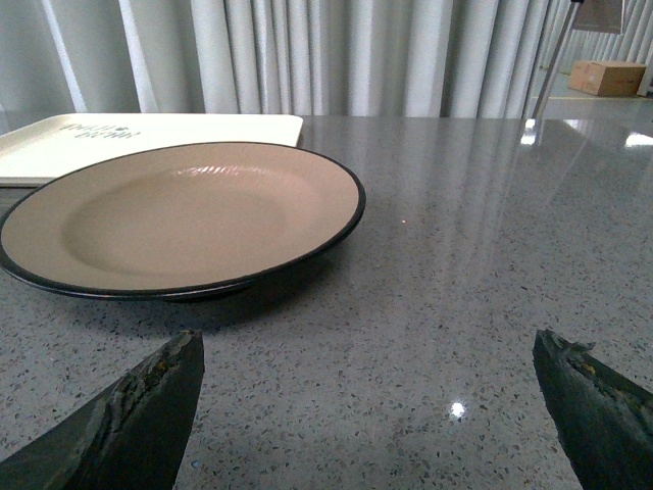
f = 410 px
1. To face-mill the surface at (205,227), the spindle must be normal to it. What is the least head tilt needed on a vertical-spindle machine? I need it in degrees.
5 degrees
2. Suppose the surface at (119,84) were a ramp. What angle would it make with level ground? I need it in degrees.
89 degrees
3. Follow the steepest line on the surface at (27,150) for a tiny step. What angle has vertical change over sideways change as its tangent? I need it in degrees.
2 degrees
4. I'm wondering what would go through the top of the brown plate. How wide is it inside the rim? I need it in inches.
7.9 inches
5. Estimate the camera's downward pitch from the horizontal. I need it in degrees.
30 degrees
